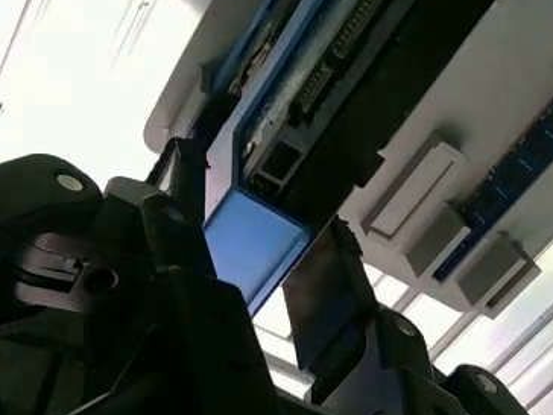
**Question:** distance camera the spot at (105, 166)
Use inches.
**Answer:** about 11.6 in

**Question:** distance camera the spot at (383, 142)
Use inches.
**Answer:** about 5.3 in

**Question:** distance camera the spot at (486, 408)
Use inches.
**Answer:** about 4.4 in

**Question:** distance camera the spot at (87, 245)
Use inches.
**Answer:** about 3.9 in

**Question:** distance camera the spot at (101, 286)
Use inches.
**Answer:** about 4.0 in

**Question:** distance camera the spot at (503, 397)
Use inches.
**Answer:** about 4.6 in

